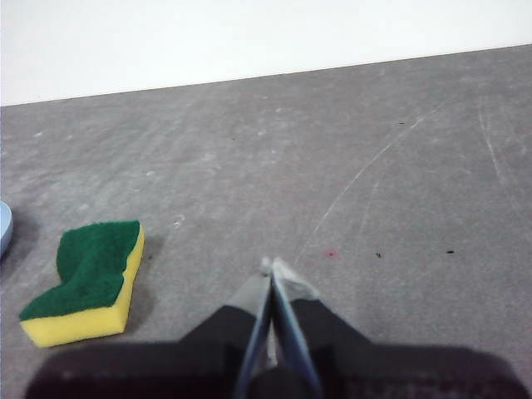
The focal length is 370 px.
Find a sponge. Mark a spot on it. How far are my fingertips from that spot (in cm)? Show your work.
Where the fingertips would meet: at (272, 270), depth ≈ 13.4 cm
Sponge: at (98, 253), depth ≈ 29.4 cm
Ahead = object depth - fingertip depth = 29.4 - 13.4 = 16.0 cm
Right of the fingertips ≈ -13.6 cm
Down from the fingertips ≈ 1.7 cm
Distance = √(ahead² + right² + down²) = √(16.0² + (-13.6)² + 1.7²) = 21.1 cm
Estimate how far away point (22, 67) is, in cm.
80.9
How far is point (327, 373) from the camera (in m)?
0.062
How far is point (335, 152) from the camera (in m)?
0.448
